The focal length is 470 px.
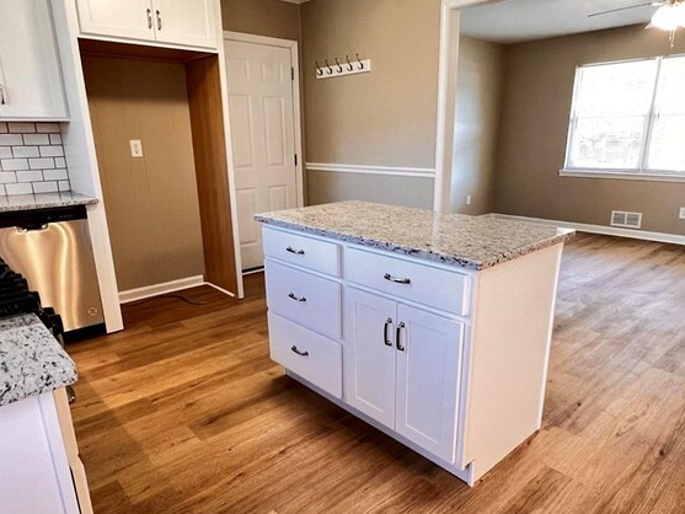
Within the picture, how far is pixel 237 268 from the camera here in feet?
11.9

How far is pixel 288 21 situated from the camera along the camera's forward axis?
424 cm

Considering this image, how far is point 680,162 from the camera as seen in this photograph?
521cm

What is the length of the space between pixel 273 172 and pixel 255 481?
3.16 metres

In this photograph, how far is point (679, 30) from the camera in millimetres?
4972

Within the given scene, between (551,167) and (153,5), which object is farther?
(551,167)

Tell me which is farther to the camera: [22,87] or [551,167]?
[551,167]

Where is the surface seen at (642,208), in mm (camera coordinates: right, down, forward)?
(3561, -572, 5511)

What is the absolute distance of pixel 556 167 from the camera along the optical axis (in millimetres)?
6249

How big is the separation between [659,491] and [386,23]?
3.39 metres

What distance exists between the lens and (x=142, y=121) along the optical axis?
3506 millimetres

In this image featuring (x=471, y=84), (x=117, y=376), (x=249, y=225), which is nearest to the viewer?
(x=117, y=376)

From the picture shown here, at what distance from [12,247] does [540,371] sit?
8.99 feet

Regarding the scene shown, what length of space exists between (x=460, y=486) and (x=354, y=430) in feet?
1.69

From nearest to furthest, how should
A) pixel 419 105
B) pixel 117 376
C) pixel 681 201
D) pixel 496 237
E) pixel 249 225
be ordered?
pixel 496 237 < pixel 117 376 < pixel 419 105 < pixel 249 225 < pixel 681 201

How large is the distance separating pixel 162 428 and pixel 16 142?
7.01 feet

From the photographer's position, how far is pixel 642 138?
5.43 meters

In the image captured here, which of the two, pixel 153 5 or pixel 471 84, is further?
pixel 471 84

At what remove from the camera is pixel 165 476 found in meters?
1.76

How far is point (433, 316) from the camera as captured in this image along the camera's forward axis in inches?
61.1

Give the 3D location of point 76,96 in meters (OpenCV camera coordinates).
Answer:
(-1.51, -0.91, 2.70)

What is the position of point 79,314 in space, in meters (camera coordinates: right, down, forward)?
(-1.64, 0.36, 2.90)

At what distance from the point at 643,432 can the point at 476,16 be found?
4.42 meters
